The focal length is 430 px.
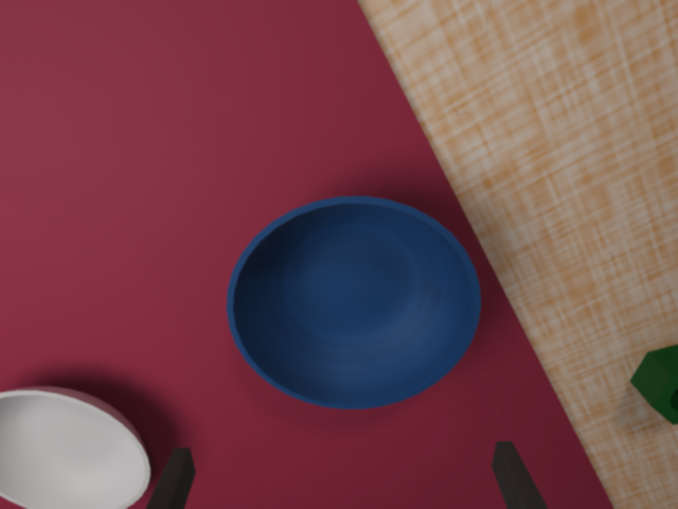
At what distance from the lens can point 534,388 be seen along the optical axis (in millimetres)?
257

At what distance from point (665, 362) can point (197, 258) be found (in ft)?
0.849

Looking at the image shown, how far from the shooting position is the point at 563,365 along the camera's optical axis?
25.2 centimetres

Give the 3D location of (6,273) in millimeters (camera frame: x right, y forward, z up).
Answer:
(-171, 222, -10)

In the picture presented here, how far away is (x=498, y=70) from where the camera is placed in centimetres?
18.1

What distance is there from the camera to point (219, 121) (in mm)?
188

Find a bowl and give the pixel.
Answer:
[353,302]

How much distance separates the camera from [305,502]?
304 millimetres

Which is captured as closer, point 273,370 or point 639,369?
point 273,370

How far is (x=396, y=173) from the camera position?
0.198 metres

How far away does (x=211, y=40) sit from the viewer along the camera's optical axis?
0.174m

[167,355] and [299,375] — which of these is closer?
[299,375]

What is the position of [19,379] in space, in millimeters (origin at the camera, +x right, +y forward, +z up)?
(-188, 254, -73)

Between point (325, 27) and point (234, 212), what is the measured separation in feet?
0.298

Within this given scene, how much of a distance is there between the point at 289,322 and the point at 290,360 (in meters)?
0.019

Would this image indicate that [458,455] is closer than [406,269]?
No

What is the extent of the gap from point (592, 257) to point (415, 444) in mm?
157

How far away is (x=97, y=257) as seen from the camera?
0.218 m
